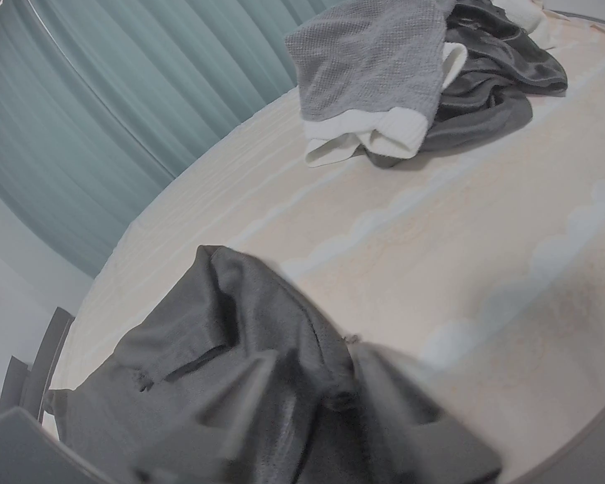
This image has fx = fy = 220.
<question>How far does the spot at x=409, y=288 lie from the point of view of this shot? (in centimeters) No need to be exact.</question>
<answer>9</answer>
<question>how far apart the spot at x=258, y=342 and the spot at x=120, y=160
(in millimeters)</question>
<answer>1674</answer>
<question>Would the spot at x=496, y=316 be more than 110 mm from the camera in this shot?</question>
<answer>no</answer>
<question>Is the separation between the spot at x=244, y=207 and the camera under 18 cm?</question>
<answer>no</answer>
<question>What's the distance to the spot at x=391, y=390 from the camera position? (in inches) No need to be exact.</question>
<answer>3</answer>
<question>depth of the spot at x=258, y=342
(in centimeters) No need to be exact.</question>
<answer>13</answer>
